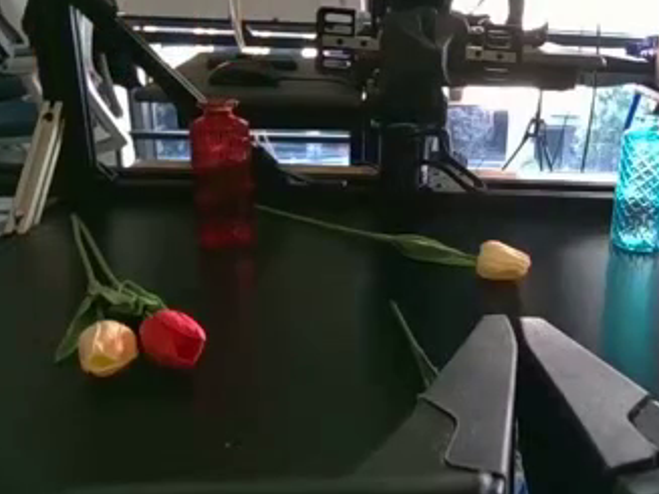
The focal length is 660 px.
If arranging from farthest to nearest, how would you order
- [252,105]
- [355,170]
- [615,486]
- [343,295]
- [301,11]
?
[301,11] > [252,105] > [355,170] > [343,295] > [615,486]

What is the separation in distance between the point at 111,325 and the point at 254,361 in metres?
0.089

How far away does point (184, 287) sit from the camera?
560 millimetres

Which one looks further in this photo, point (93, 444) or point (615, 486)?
point (93, 444)

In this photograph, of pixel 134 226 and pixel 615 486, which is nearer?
pixel 615 486

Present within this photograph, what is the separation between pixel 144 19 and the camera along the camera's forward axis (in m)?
3.217

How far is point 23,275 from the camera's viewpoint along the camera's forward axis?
23.17 inches

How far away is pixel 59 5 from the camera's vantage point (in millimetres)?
714

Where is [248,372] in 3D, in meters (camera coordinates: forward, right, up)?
(0.438, -0.049, -0.080)

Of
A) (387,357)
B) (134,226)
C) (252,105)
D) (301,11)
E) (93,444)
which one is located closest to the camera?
(93,444)

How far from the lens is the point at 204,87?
1157 millimetres

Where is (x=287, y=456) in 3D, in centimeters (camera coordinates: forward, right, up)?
(35.7, -2.0, -11.0)

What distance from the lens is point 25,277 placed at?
58.8 centimetres

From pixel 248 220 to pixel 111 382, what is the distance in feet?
0.832

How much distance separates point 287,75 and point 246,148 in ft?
2.058

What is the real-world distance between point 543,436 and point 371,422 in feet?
1.011

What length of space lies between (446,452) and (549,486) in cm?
2.7

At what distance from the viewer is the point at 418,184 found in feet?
2.458

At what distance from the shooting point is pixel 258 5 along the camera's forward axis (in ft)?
10.372

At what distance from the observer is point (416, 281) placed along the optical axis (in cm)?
56.2

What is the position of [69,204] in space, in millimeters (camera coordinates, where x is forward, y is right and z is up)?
(773, -273, 46)

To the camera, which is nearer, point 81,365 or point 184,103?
point 81,365

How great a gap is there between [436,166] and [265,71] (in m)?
0.544
